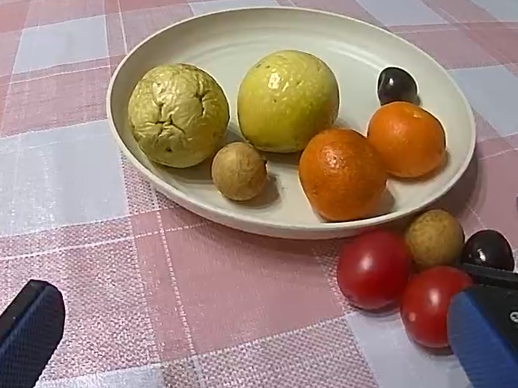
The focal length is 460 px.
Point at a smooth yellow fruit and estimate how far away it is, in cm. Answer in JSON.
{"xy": [287, 100], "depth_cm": 20.4}
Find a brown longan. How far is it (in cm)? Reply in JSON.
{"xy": [239, 171], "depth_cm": 19.5}
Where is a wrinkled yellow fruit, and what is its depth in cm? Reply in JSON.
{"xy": [178, 115], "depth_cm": 19.5}
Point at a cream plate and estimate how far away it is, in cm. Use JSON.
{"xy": [186, 35], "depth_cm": 28.9}
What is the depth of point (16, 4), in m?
0.38
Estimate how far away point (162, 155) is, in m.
0.20
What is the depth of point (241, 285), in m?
0.18
